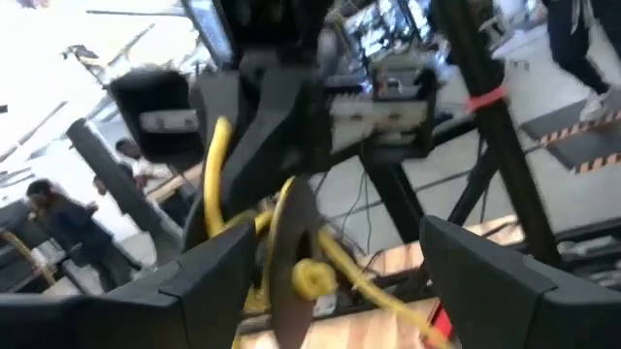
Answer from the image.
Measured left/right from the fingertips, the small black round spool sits 17 millimetres left.
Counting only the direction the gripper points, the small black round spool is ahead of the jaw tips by 13 millimetres.
